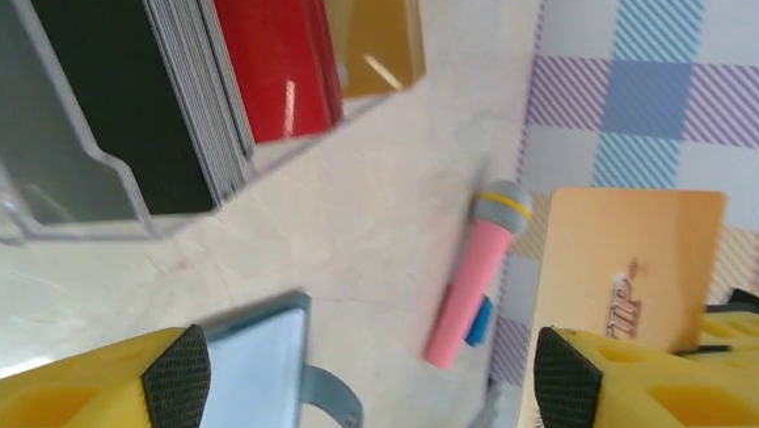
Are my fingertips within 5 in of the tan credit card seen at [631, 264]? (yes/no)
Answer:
Yes
